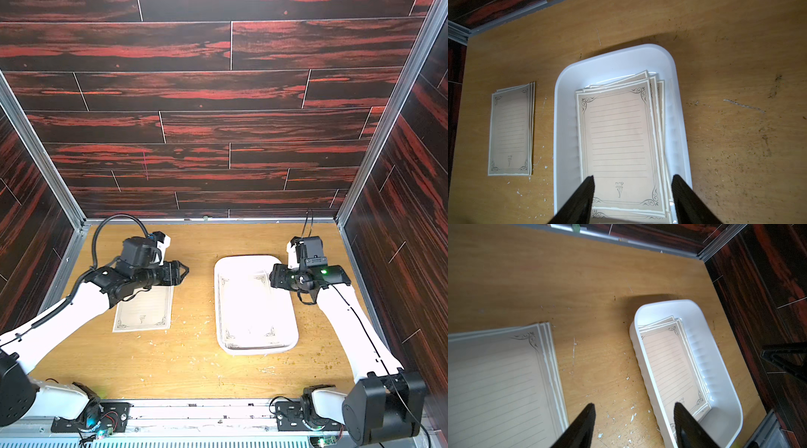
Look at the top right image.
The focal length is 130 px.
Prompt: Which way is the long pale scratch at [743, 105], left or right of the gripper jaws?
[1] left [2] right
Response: 2

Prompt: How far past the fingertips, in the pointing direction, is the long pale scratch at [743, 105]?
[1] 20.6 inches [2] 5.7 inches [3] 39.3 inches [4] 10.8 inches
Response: 2

